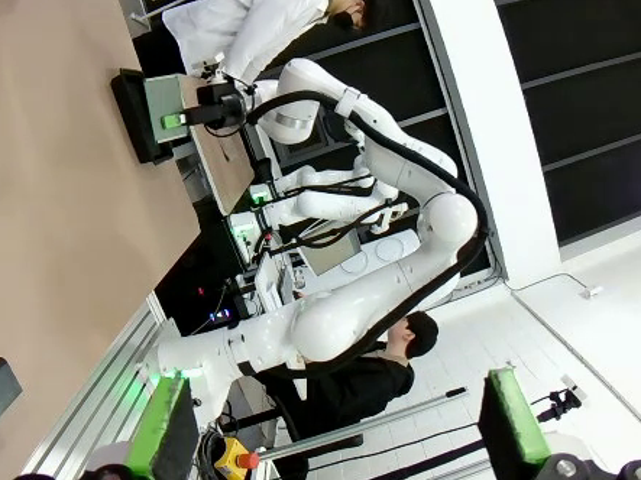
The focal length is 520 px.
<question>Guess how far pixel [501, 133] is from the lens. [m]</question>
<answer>Around 4.748 metres.</answer>
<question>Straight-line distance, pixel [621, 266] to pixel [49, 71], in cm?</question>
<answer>Around 526.3 centimetres.</answer>
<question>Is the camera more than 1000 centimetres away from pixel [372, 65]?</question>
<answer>No.</answer>
